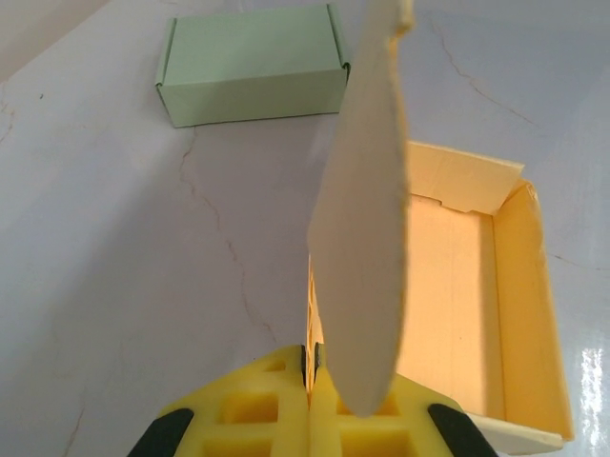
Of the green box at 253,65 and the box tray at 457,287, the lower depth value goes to the box tray.
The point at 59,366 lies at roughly 21.4 centimetres from the camera.
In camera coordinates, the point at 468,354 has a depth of 20.3 centimetres.
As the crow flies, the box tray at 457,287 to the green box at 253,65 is 22.3 centimetres.
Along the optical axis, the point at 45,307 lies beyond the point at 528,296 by 3.8 centimetres.
